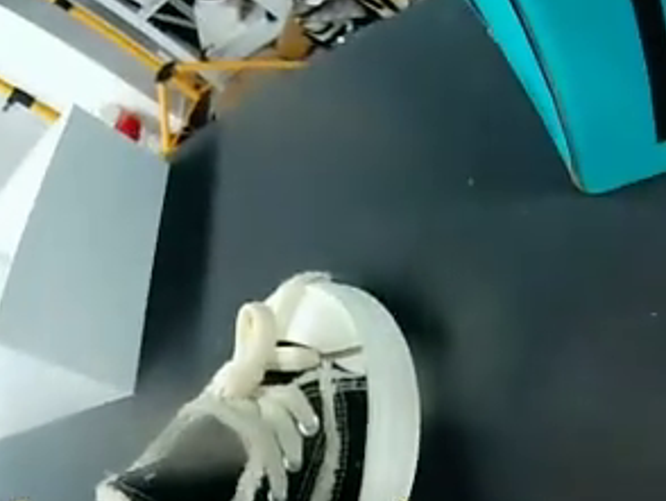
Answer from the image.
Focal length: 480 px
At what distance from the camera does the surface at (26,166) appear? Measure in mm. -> The depth is 505 mm.
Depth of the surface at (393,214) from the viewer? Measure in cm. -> About 31.1 cm from the camera.
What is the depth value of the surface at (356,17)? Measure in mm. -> The camera is 1580 mm from the surface at (356,17).
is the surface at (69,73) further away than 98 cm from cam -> Yep.
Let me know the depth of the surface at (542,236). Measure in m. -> Depth: 0.243 m.
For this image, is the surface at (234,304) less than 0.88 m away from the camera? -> Yep.
